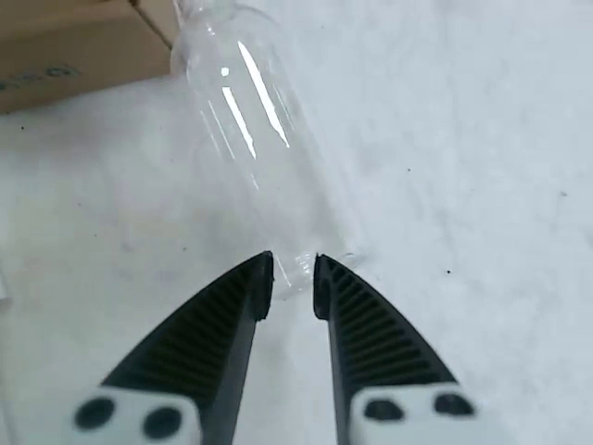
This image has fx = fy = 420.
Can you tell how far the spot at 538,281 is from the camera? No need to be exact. 7 inches
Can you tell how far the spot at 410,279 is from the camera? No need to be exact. 7 inches
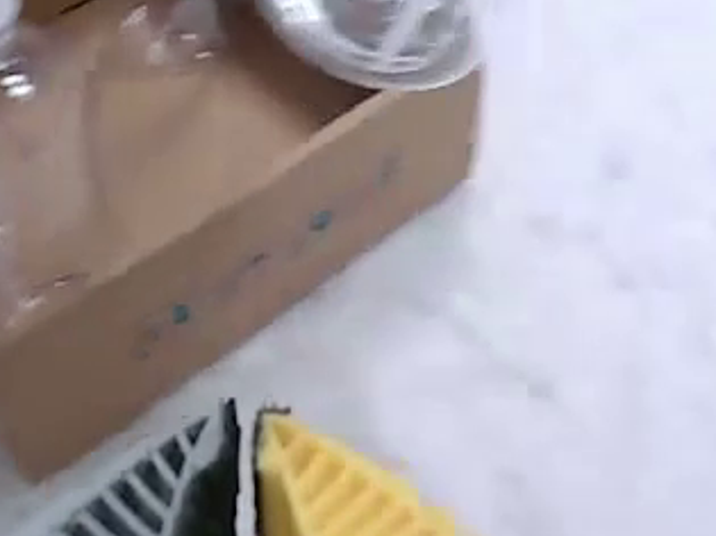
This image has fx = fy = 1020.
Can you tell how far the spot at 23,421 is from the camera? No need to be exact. 9 inches
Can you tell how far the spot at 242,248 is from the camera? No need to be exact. 10 inches
